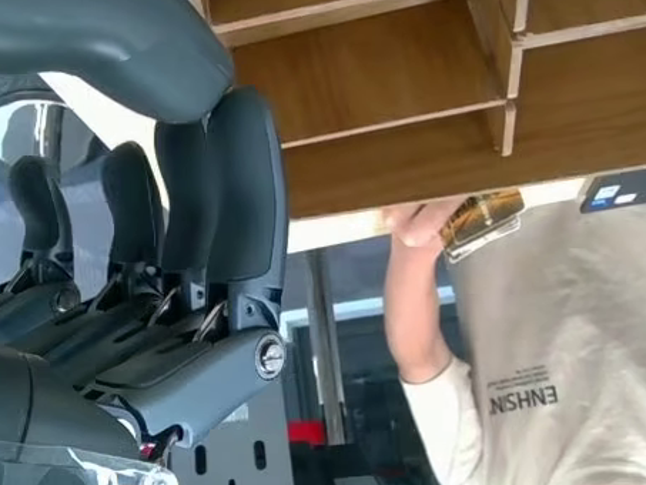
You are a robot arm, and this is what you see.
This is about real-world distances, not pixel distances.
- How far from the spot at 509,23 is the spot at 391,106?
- 1.8 inches
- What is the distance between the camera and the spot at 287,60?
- 9.4 inches
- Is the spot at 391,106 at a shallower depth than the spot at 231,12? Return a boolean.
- False
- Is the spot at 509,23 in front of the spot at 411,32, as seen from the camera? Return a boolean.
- True
